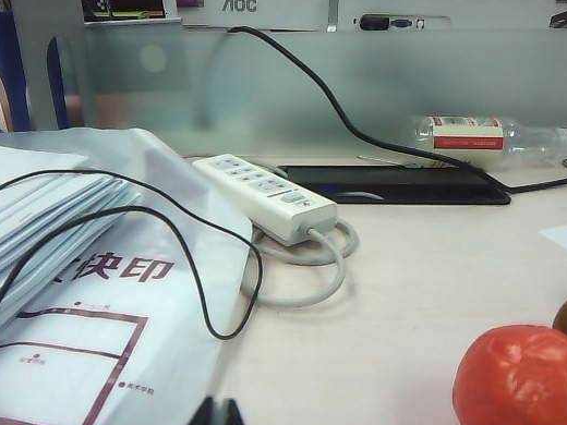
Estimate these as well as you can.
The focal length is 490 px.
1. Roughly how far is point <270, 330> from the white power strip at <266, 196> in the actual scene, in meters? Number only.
0.150
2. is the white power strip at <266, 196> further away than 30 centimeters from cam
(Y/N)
Y
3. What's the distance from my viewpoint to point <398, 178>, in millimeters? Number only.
589
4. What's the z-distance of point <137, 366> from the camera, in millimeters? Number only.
298
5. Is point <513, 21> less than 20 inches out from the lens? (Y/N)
N
